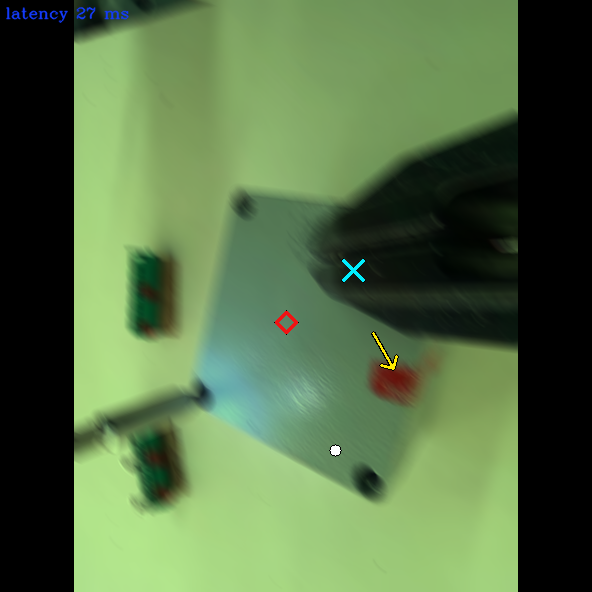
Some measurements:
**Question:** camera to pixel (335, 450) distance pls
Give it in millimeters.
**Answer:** Roughly 102 millimeters

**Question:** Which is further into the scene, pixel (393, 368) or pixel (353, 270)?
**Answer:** Pixel (393, 368)

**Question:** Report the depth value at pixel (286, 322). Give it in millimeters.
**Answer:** Roughly 113 millimeters

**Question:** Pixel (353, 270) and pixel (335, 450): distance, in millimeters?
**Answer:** Roughly 56 millimeters

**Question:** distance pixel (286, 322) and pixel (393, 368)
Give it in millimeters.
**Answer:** Roughly 35 millimeters

